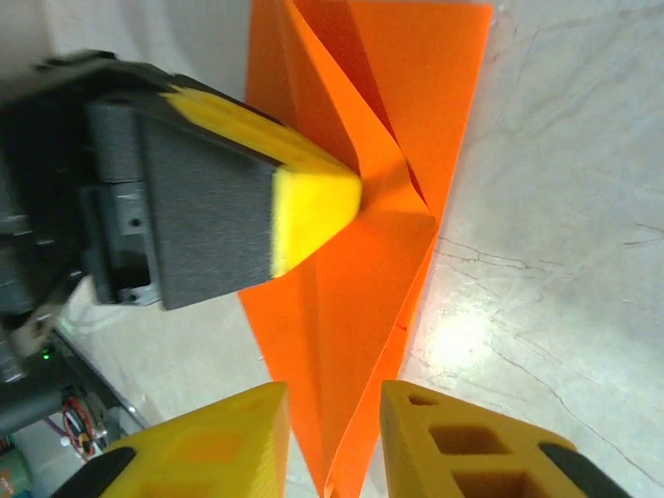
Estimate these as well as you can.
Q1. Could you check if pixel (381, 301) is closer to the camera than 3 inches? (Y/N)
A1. N

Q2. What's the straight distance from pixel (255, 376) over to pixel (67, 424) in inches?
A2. 12.1

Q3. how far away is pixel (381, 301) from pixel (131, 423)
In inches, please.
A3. 11.5

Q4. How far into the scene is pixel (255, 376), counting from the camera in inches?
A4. 8.0

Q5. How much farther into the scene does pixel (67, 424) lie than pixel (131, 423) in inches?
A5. 2.5

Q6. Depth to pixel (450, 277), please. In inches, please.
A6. 5.0

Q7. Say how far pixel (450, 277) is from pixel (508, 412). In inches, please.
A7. 1.8

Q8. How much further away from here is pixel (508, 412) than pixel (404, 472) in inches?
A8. 2.2

